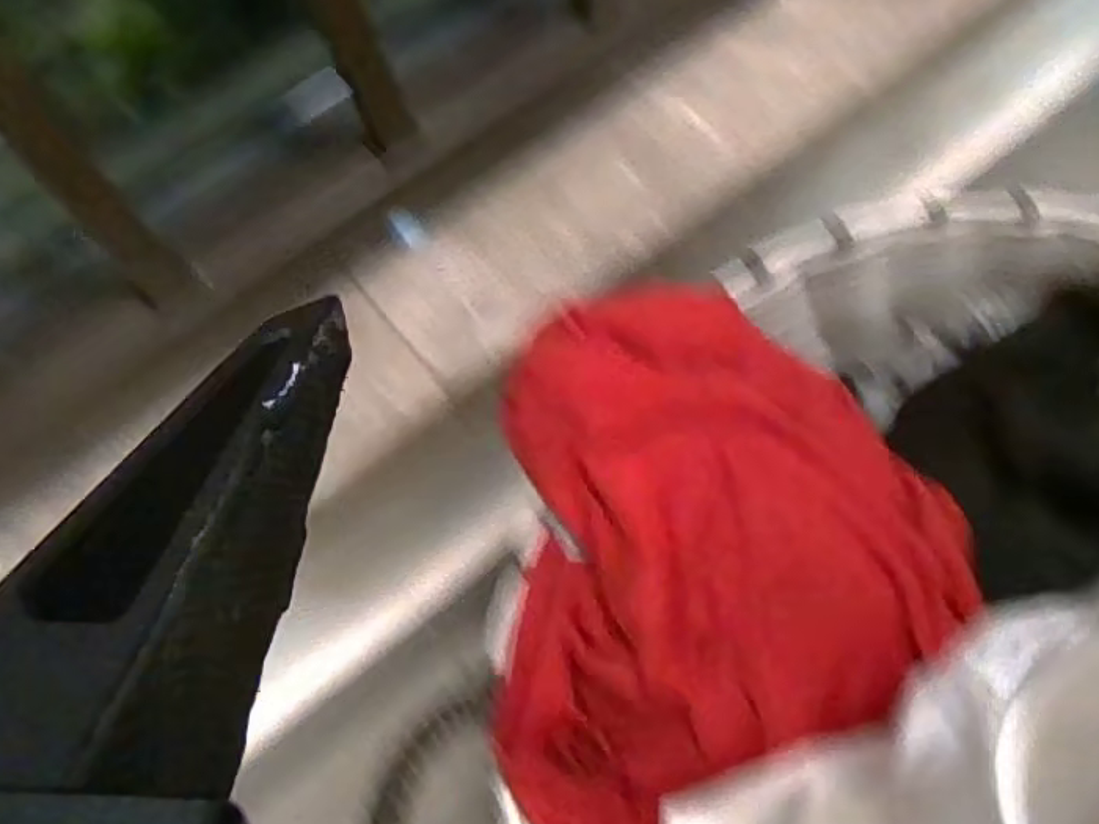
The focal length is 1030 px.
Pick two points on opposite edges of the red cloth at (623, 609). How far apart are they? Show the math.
Real size: about 18.2 cm
Edges: (495, 734), (846, 393)
Apparent size = sqrt((846 - 495)^2 + (734 - 393)^2) = 489 px
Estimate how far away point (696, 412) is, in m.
0.374
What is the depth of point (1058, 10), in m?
0.674
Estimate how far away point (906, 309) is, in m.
0.492
